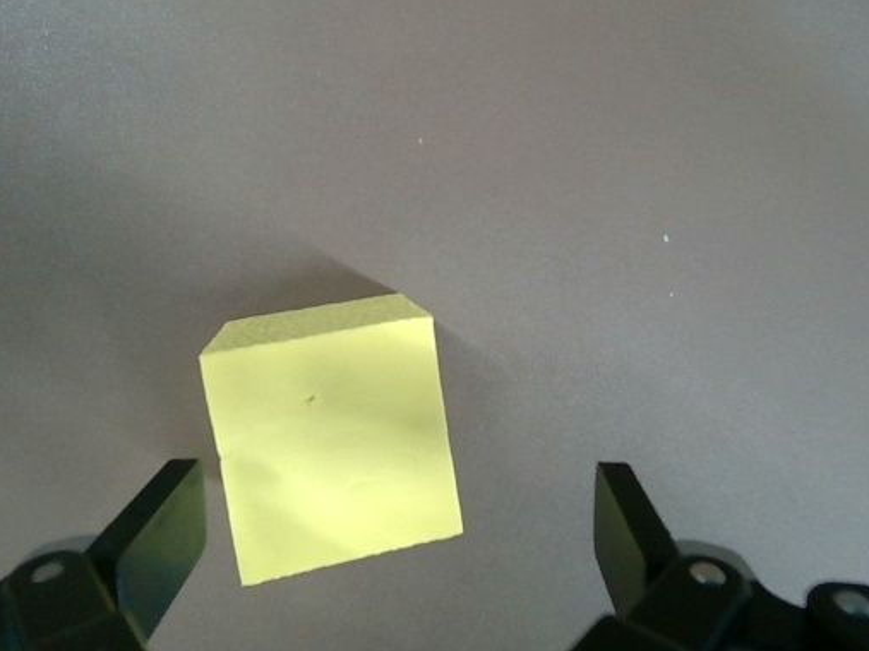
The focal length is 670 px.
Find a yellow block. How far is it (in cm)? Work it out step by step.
Position in the image: (323, 394)
Endpoints: (219, 457), (445, 414)
Size in pixels = sqrt((445 - 219)^2 + (457 - 414)^2) = 230 px
Physical size ≈ 5.8 cm
Distance = focal length * physical size / size in pixels = 670 * 5.8 / 230 = 16.9 cm
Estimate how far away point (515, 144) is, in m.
0.241
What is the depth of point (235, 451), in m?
0.167
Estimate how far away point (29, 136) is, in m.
0.211
